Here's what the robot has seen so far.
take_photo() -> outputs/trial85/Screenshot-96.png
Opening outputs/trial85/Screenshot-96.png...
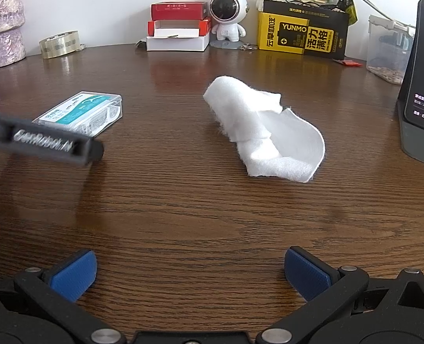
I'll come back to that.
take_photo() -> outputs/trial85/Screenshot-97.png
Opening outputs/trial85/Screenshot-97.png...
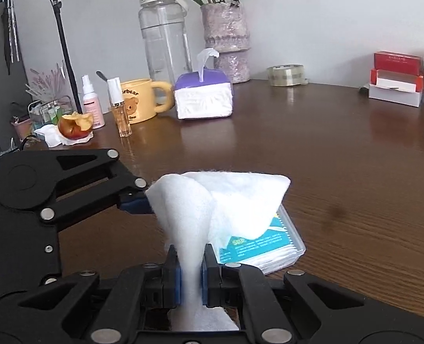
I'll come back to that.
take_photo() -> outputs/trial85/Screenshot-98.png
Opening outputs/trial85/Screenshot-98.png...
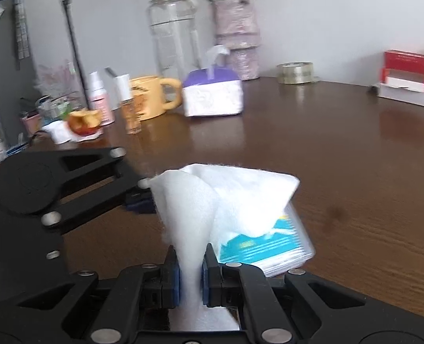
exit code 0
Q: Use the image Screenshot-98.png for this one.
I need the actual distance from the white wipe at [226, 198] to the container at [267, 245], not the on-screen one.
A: Estimated: 4.5 cm.
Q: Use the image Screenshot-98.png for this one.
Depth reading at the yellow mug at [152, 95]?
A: I'd estimate 52.6 cm.
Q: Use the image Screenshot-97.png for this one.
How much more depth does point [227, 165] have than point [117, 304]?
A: by 26.3 cm
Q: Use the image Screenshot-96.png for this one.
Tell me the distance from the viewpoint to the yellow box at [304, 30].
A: About 50.6 cm from the camera.
